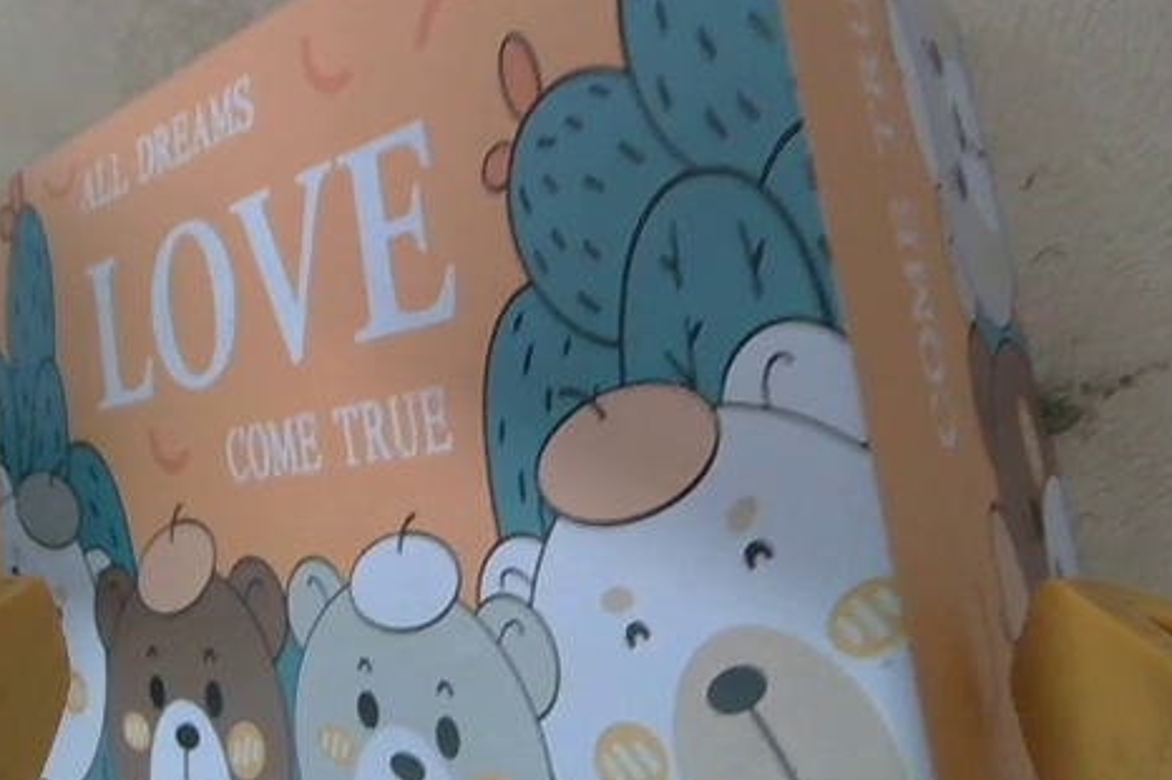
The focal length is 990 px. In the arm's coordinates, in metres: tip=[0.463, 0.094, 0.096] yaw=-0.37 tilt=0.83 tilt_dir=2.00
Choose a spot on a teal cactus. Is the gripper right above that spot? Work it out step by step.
Teal cactus: pixel (700, 8)
Going straight down, the gripper lands at: (589, 630)
Offset right in the image ≈ 0.014 m
Offset up in the image ≈ 0.060 m
Image right, in the arm's axes = (cos(yaw), sin(yaw)) = (cos(-0.37), sin(-0.37)) = (0.932, -0.362)
Image up, in the arm's axes = (-sin(yaw), cos(yaw)) = (0.362, 0.932)
Move = offset right × image right + offset up × image up = 0.014 × (0.932, -0.362) + 0.060 × (0.362, 0.932) = (0.035, 0.051) m
New position = tip + move = (0.463, 0.094) + (0.035, 0.051) = (0.498, 0.145) m
Length of the move = √(0.035² + 0.051²) = 0.062 m
Lined up (within 0.02 m)? 0.062 ≥ 0.02, so no
